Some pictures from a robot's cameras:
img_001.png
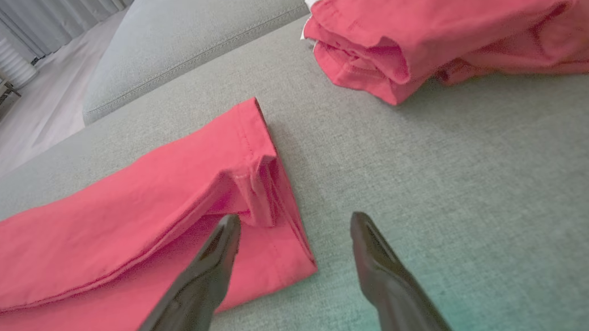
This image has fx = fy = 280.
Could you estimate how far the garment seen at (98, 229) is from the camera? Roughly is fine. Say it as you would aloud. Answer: seventeen centimetres
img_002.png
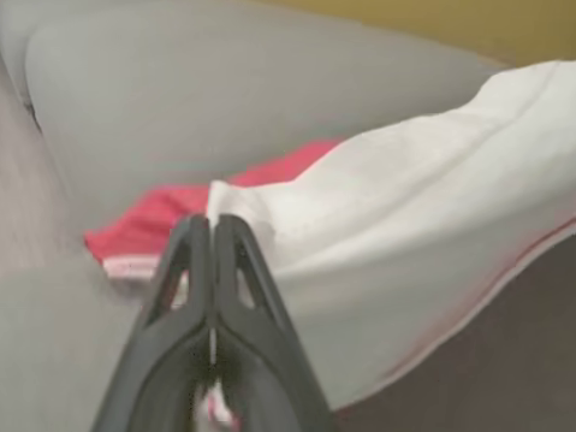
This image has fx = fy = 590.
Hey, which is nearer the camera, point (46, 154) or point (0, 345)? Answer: point (0, 345)
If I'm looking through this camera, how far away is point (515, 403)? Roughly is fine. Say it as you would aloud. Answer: twenty-five centimetres
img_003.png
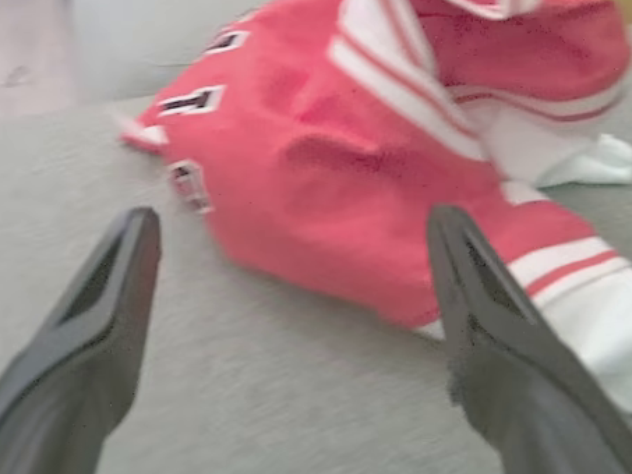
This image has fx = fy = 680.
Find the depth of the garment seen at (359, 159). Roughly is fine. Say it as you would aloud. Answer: twenty-two centimetres
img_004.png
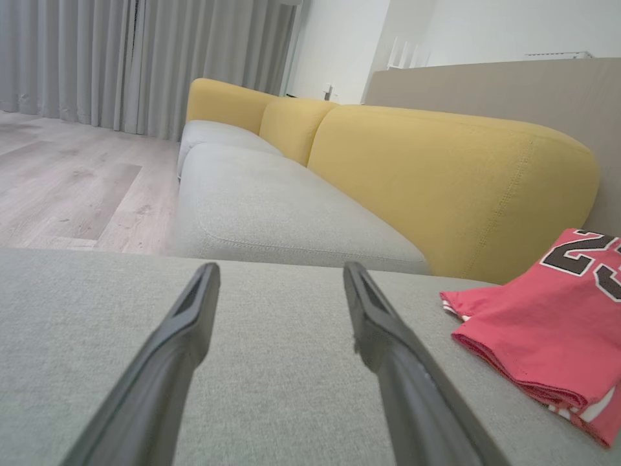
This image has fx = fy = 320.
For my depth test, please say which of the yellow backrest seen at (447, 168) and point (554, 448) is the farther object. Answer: the yellow backrest seen at (447, 168)
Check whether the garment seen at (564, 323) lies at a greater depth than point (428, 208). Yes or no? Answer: no
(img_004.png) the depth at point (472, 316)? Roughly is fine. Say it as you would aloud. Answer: thirty-six centimetres
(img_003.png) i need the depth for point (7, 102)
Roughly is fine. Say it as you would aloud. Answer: one hundred thirty-six centimetres
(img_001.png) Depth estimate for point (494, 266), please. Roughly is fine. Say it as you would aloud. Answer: eleven centimetres
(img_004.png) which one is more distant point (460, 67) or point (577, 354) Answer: point (460, 67)
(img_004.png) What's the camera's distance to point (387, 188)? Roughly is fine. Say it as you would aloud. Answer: one hundred two centimetres
